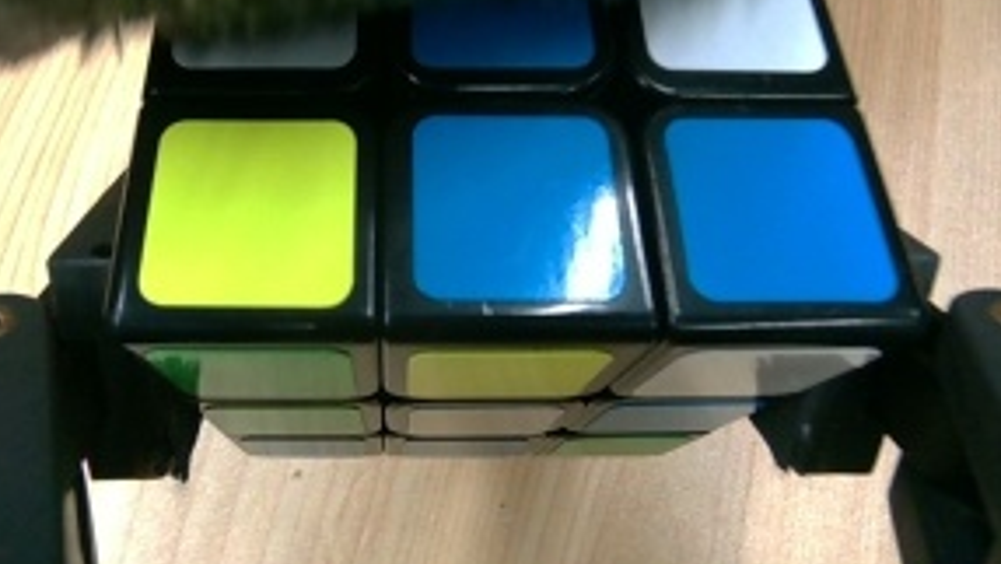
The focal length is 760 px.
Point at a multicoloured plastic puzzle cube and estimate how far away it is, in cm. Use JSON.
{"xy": [512, 232], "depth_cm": 6.6}
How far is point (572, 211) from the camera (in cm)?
6.7
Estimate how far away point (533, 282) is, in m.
0.064
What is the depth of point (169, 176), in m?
0.068
